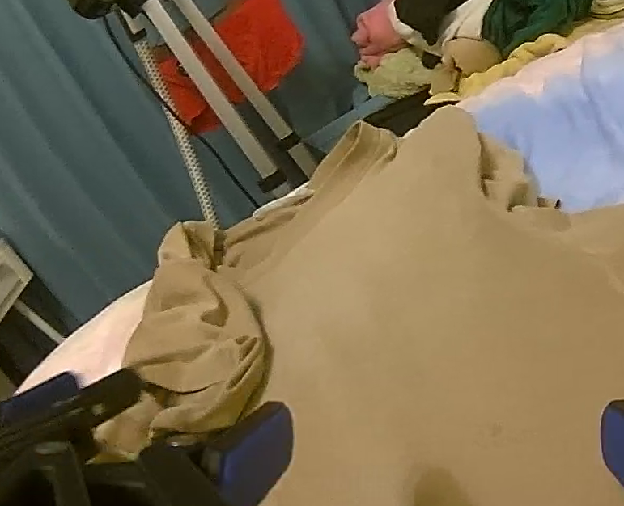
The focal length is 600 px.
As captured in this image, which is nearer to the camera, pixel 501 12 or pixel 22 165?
pixel 501 12

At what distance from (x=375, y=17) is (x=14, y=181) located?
3.589 ft

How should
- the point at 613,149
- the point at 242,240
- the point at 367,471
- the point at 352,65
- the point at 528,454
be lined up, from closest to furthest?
the point at 528,454 < the point at 367,471 < the point at 613,149 < the point at 242,240 < the point at 352,65

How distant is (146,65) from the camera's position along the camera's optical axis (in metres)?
1.028

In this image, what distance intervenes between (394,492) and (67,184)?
5.146 feet

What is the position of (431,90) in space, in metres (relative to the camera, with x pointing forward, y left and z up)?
(1.092, -0.218, 0.310)

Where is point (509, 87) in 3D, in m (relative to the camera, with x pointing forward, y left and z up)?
(0.439, -0.150, 0.131)

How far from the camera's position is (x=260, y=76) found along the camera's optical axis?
1.125 meters

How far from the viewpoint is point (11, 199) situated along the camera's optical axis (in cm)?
159.7

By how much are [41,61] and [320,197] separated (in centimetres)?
130.8

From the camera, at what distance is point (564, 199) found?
298 millimetres

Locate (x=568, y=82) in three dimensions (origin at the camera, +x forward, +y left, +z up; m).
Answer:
(0.384, -0.176, 0.124)

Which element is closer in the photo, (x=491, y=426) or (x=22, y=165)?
(x=491, y=426)

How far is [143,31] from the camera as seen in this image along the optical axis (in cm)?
99.4

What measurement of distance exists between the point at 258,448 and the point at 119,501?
0.033 m

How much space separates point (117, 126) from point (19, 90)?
1.060ft

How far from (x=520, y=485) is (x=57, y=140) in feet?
5.265

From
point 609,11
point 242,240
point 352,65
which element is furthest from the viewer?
point 352,65

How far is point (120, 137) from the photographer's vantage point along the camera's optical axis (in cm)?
152.8

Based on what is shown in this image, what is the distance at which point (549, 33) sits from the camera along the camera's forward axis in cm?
92.7

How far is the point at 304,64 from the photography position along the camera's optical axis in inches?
53.76

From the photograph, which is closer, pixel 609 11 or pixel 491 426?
pixel 491 426

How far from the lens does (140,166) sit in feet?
5.129
